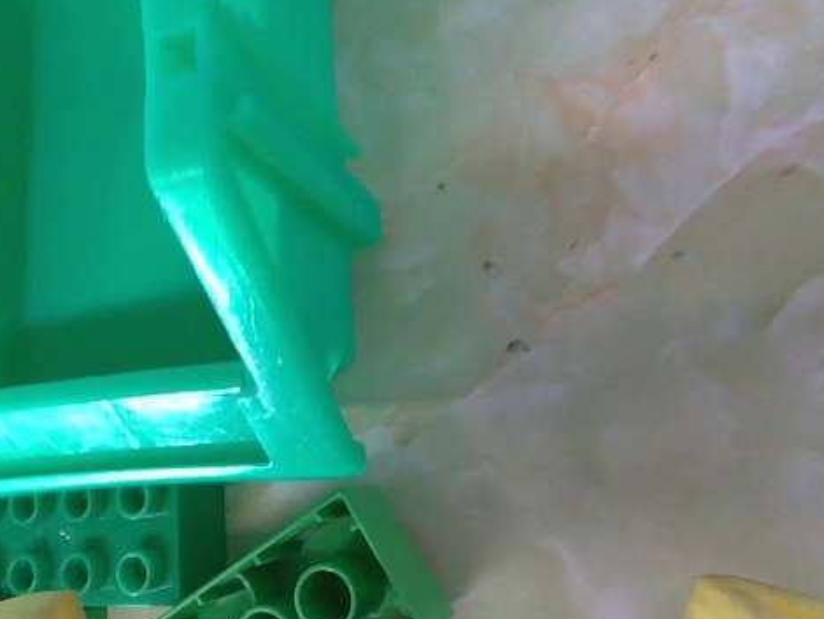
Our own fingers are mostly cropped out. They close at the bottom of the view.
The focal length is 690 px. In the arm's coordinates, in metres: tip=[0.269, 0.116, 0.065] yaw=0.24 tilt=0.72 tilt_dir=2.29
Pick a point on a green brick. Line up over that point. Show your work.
Green brick: at (337, 595)
Where the gripper would land: (482, 567)
Offset right in the image ≈ -0.026 m
Offset up in the image ≈ -0.004 m
Image right, in the arm's axes = (cos(yaw), sin(yaw)) = (cos(0.24), sin(0.24)) = (0.971, 0.238)
Image up, in the arm's axes = (-sin(yaw), cos(yaw)) = (-0.238, 0.971)
Move = offset right × image right + offset up × image up = -0.026 × (0.971, 0.238) + (-0.004) × (-0.238, 0.971) = (-0.024, -0.010) m
Goal = tip + move = (0.269, 0.116) + (-0.024, -0.010) = (0.245, 0.106) m
Distance to move = √((-0.024)² + (-0.010)²) = 0.026 m
Lined up to begin with (within 0.02 m)? 0.026 ≥ 0.02, so no
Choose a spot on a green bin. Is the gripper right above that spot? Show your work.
Green bin: at (88, 213)
Where the gripper would land: (482, 567)
Offset right in the image ≈ -0.105 m
Offset up in the image ≈ 0.095 m
Image right, in the arm's axes = (cos(yaw), sin(yaw)) = (cos(0.24), sin(0.24)) = (0.971, 0.238)
Image up, in the arm's axes = (-sin(yaw), cos(yaw)) = (-0.238, 0.971)
Move = offset right × image right + offset up × image up = -0.105 × (0.971, 0.238) + 0.095 × (-0.238, 0.971) = (-0.125, 0.067) m
Goal = tip + move = (0.269, 0.116) + (-0.125, 0.067) = (0.144, 0.183) m
Distance to move = √((-0.125)² + 0.067²) = 0.142 m
Lined up (within 0.02 m)? 0.142 ≥ 0.02, so no
